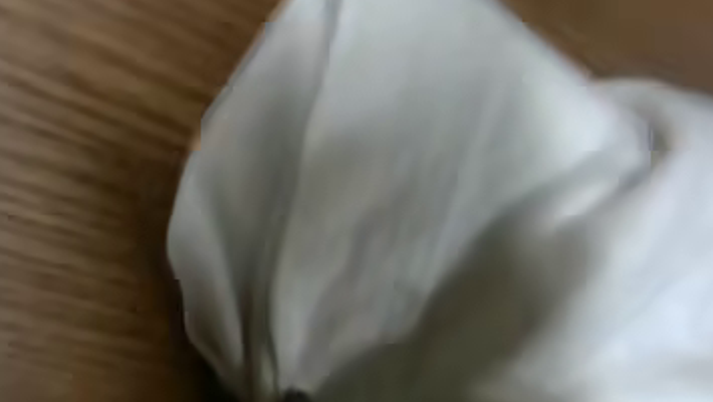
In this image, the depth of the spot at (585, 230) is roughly 0.118 m.
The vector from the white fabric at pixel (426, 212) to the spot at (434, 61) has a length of 0.025 m.
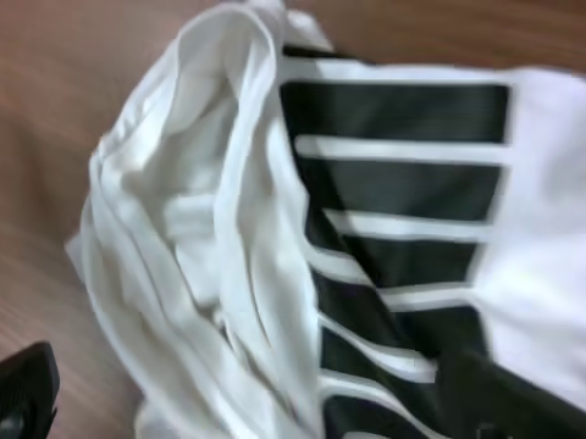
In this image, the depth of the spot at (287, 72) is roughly 0.206 m.
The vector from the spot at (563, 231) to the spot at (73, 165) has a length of 0.269 m.
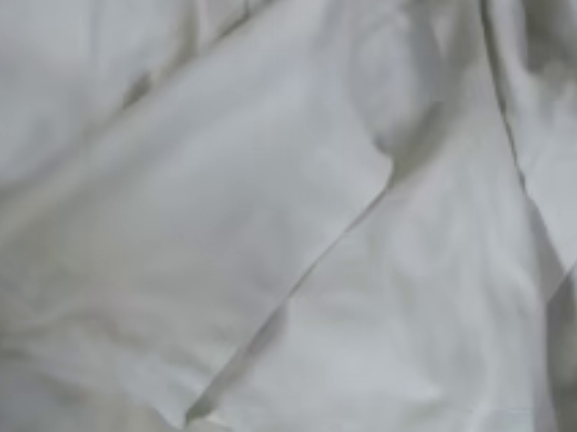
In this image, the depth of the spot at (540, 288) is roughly 0.220 m.
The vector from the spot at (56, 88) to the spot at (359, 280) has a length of 0.117 m.
